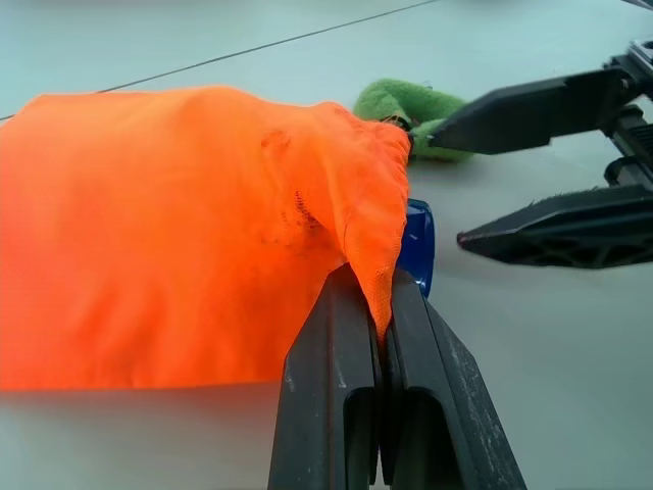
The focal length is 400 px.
The estimated distance from the surface at (361, 355) to the surface at (108, 451) is 9 cm.
Along the camera's viewing axis, the surface at (108, 451) is 11 cm out.
From the lens, the surface at (374, 232) is about 8 cm away.
Along the camera's viewing axis, the surface at (332, 22) is 36 cm out.
When the surface at (473, 437) and the surface at (196, 59) are compared by distance to the camera, the closer is the surface at (473, 437).
